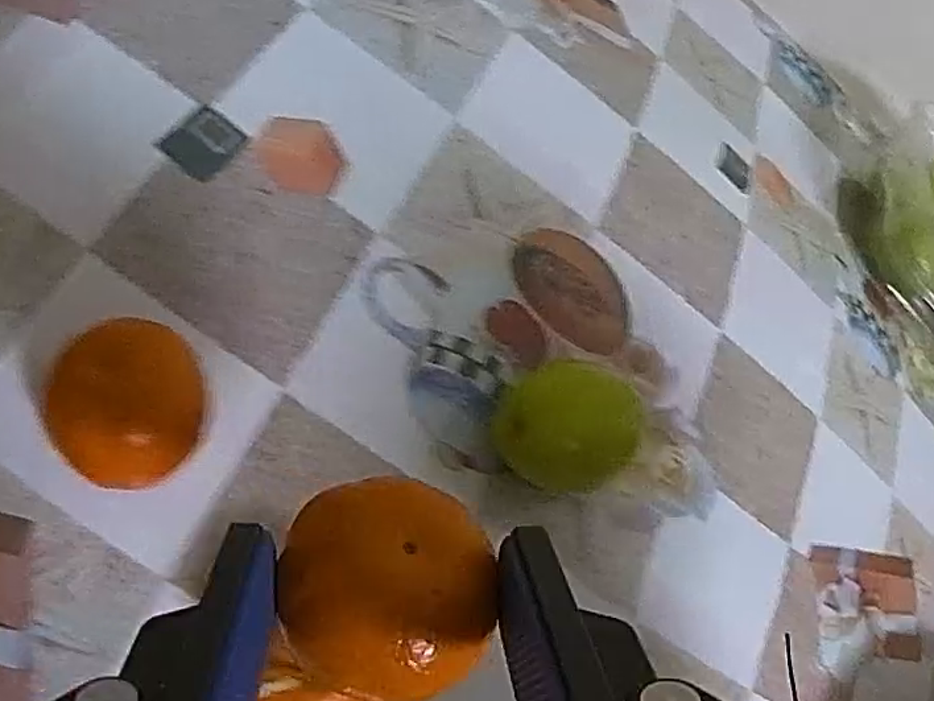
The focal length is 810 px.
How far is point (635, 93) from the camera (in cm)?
32.9
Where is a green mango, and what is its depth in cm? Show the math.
Pixel: (565, 424)
Opposite edges: (537, 487), (598, 366)
Span in the image = √((598 − 537)² + (487 − 366)²) = 136 px
Actual span ≈ 3.8 cm
Depth = focal length × actual span / span in the image = 810 × 3.8 / 136 = 22.6 cm
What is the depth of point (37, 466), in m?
0.184
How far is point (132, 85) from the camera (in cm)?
23.1
